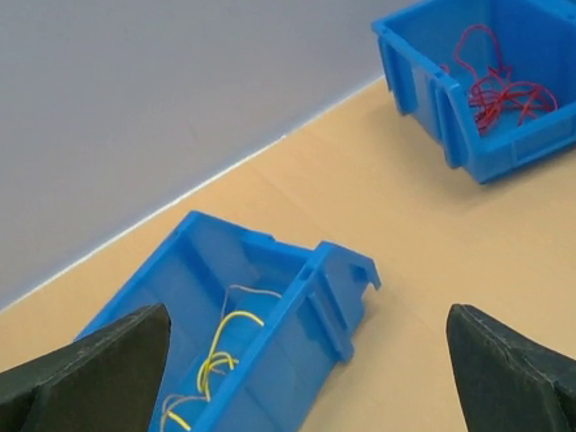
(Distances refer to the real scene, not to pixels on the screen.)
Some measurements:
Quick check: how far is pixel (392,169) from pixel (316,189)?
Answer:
9.1 centimetres
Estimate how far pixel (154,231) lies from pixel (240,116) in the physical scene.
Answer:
18.5 centimetres
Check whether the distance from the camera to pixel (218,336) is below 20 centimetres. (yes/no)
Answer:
no
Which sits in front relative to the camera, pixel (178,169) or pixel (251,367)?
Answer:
pixel (251,367)
